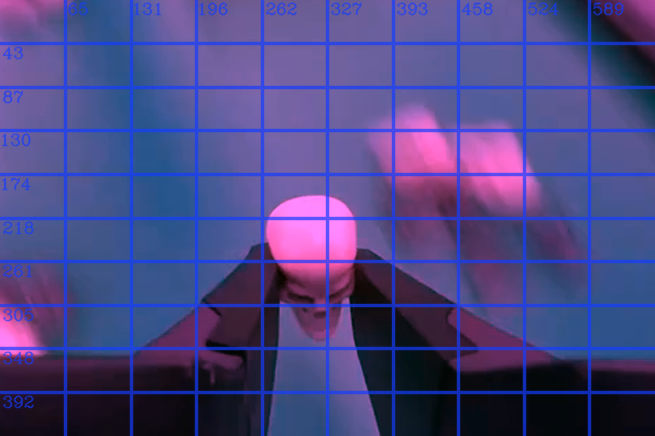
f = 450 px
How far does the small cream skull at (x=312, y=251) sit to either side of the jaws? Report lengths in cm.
Left 0.3 centimetres.
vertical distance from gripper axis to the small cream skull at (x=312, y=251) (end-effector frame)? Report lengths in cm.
Up 1.2 centimetres.
